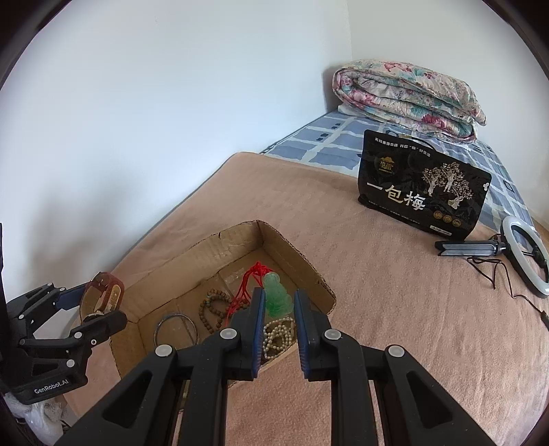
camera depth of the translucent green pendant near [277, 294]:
12.4cm
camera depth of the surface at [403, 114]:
69.3cm
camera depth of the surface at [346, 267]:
29.6cm
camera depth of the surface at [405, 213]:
32.8cm
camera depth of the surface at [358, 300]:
26.0cm
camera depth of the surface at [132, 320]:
24.7cm
